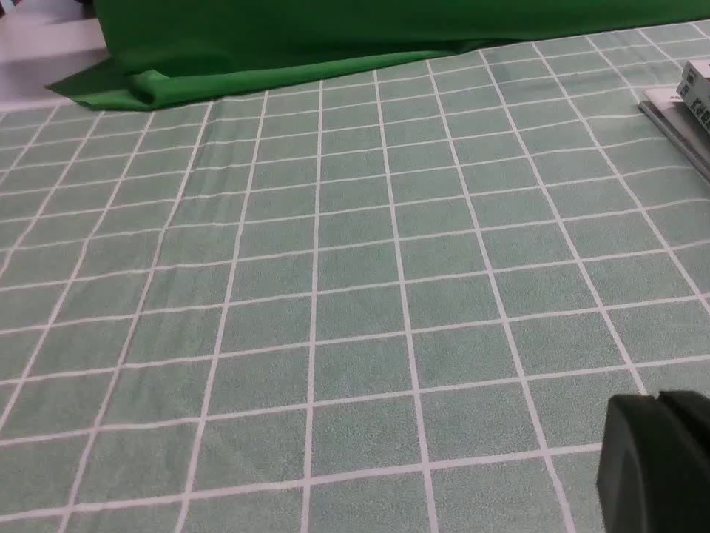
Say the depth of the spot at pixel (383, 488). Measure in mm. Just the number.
261
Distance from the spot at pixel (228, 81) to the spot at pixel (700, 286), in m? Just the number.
0.432
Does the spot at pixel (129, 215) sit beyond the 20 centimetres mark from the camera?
Yes
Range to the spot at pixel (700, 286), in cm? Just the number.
31.6
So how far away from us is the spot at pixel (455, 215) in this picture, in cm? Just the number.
39.8
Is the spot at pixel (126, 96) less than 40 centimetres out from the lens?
No
